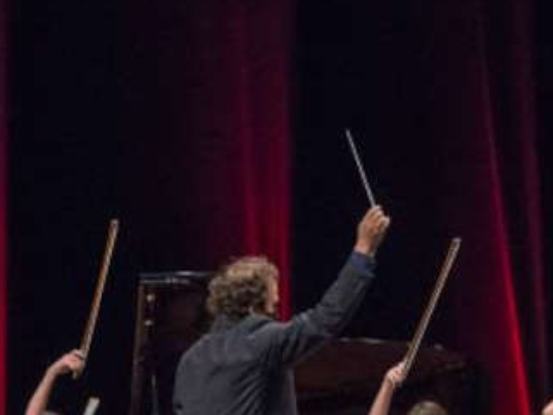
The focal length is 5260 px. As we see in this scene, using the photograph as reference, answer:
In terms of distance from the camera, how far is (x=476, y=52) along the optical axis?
27912mm

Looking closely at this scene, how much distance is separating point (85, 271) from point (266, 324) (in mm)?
10624

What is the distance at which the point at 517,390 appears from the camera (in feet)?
91.5

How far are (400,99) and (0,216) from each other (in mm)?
4246

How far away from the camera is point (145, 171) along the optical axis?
26.2 meters

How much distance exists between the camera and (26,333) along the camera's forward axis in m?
25.7

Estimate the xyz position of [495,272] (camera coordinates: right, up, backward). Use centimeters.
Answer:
(116, -35, -2798)

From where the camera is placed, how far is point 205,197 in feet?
86.1

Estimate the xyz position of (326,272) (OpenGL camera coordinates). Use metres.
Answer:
(0.26, -0.35, -27.74)

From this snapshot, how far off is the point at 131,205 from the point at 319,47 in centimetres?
245

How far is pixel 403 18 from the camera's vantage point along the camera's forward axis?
28.0 m

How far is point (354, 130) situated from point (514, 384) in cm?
163

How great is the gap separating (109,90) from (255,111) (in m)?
0.98

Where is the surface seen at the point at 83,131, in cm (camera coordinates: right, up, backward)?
(-96, 38, -2611)

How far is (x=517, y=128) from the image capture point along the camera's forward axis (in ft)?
93.4

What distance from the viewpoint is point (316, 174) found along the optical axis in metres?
28.0

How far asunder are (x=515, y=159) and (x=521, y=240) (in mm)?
443

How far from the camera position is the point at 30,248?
25.8 metres
